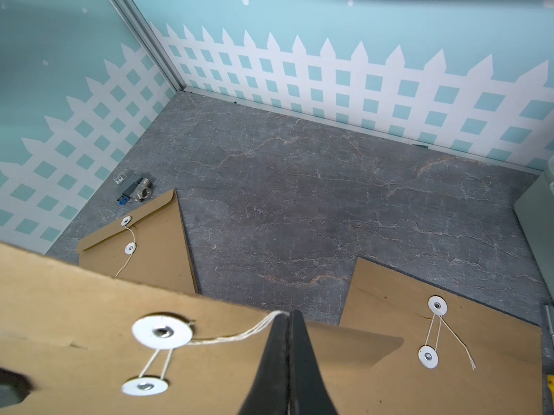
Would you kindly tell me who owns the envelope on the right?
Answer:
Can't tell from the photo.
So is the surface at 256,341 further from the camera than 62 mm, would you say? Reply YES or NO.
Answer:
YES
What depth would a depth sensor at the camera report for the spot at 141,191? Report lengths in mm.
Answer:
approx. 548 mm
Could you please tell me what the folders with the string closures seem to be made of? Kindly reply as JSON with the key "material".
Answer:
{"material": "brown paper or cardboard"}
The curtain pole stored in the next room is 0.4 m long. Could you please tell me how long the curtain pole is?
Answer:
The curtain pole is 0.4 m long.
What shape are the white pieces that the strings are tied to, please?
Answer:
They are round, flat discs.
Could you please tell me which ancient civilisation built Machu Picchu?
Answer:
Machu Picchu was built by the Inca.
